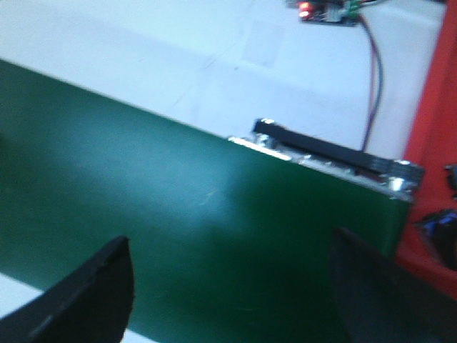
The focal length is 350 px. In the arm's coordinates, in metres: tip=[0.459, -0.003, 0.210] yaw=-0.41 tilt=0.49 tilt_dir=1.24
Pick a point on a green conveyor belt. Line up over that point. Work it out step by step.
Green conveyor belt: pixel (227, 223)
Going straight down, the gripper lands at: (242, 234)
Gap right in the picture: about -0.010 m
Gap up in the picture: about 0.008 m
Picture right, in the arm's axes = (cos(yaw), sin(yaw)) = (cos(-0.41), sin(-0.41)) = (0.917, -0.399)
Picture up, in the arm's axes = (-sin(yaw), cos(yaw)) = (0.399, 0.917)
Move = gap right * picture right + gap up * picture up = -0.010 * (0.917, -0.399) + 0.008 * (0.399, 0.917) = (-0.006, 0.011) m
Goal = tip + move = (0.459, -0.003) + (-0.006, 0.011) = (0.453, 0.008) m
Distance to move = sqrt((-0.006)^2 + 0.011^2) = 0.013 m
Lined up to begin with (within 0.02 m)? 0.013 < 0.02, so yes
